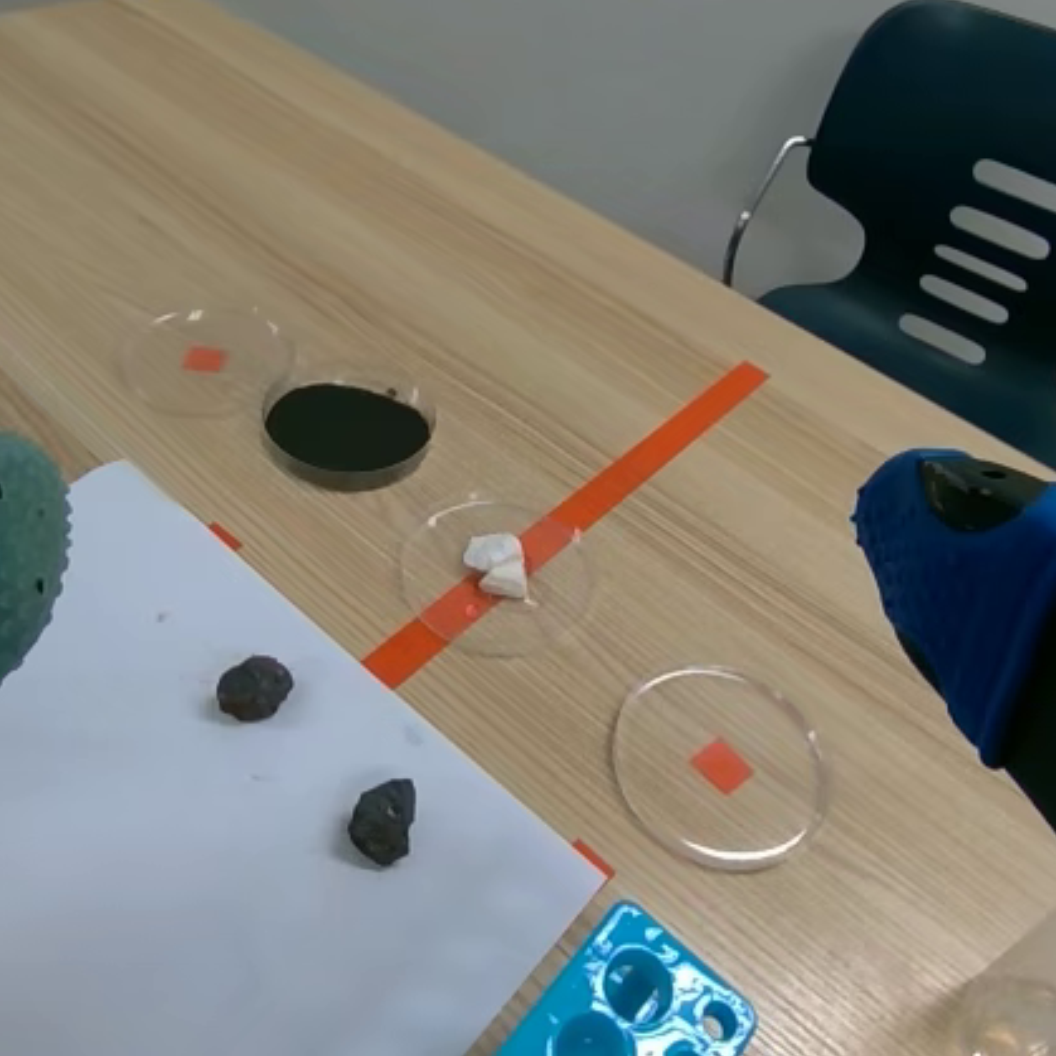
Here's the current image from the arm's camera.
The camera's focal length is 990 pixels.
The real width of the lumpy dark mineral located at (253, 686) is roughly 1.1 in.
